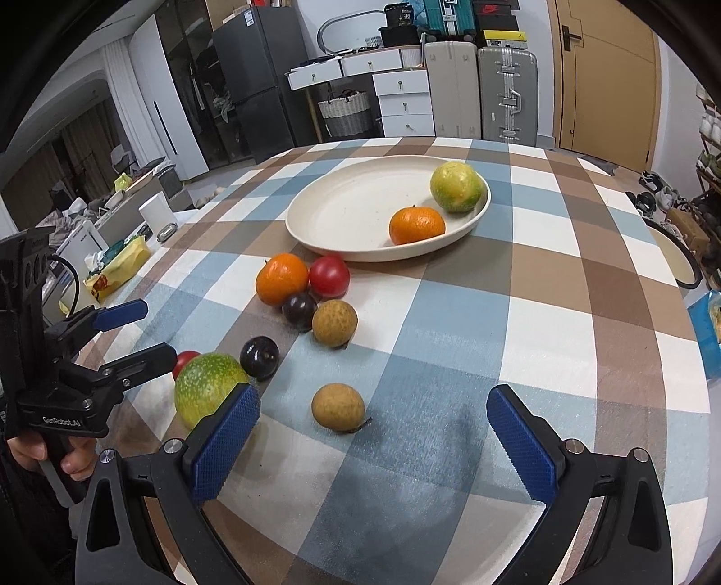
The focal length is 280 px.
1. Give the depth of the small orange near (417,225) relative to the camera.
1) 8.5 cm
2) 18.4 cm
2
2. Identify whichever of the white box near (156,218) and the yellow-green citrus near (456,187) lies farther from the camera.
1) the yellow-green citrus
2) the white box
2
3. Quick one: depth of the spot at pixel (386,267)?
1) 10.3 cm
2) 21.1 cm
2
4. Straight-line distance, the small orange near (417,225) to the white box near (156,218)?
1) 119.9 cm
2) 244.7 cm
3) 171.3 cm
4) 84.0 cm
4
